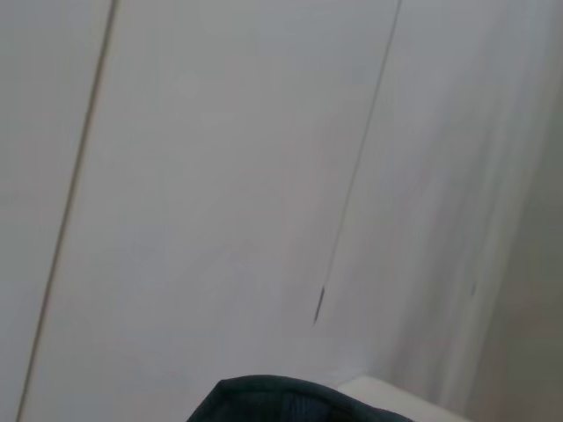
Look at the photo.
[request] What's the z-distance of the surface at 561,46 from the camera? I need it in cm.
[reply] 135.2 cm.
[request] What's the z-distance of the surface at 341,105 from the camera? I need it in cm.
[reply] 56.8 cm.
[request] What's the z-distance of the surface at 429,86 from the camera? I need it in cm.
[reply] 74.0 cm.
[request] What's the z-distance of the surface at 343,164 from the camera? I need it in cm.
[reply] 60.1 cm.
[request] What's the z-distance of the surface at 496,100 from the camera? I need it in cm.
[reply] 101.0 cm.
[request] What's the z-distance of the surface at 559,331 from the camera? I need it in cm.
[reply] 144.5 cm.
